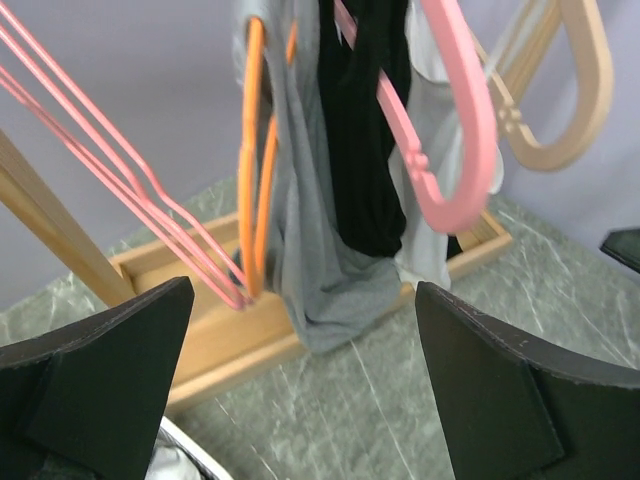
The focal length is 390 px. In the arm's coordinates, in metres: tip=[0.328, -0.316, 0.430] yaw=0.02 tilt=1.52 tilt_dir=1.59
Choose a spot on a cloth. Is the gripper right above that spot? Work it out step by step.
Cloth: pixel (334, 289)
Spot straight below the gripper: (301, 455)
Gap right in the image ≈ 0.036 m
Gap up in the image ≈ 0.183 m
Image right, in the arm's axes = (cos(yaw), sin(yaw)) = (cos(0.02), sin(0.02)) = (1.000, 0.020)
Image up, in the arm's axes = (-sin(yaw), cos(yaw)) = (-0.020, 1.000)
Move = gap right × image right + gap up × image up = 0.036 × (1.000, 0.020) + 0.183 × (-0.020, 1.000) = (0.032, 0.184) m
New position = tip + move = (0.328, -0.316) + (0.032, 0.184) = (0.360, -0.132) m
Length of the move = √(0.032² + 0.184²) = 0.187 m
Lined up (within 0.02 m)? 0.187 ≥ 0.02, so no
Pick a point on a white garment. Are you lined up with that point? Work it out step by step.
White garment: pixel (421, 259)
Spot straight below the gripper: (301, 455)
Gap right in the image ≈ 0.150 m
Gap up in the image ≈ 0.220 m
Image right, in the arm's axes = (cos(yaw), sin(yaw)) = (cos(0.02), sin(0.02)) = (1.000, 0.020)
Image up, in the arm's axes = (-sin(yaw), cos(yaw)) = (-0.020, 1.000)
Move = gap right × image right + gap up × image up = 0.150 × (1.000, 0.020) + 0.220 × (-0.020, 1.000) = (0.146, 0.223) m
New position = tip + move = (0.328, -0.316) + (0.146, 0.223) = (0.474, -0.093) m
Length of the move = √(0.146² + 0.223²) = 0.267 m
Lined up (within 0.02 m)? 0.267 ≥ 0.02, so no
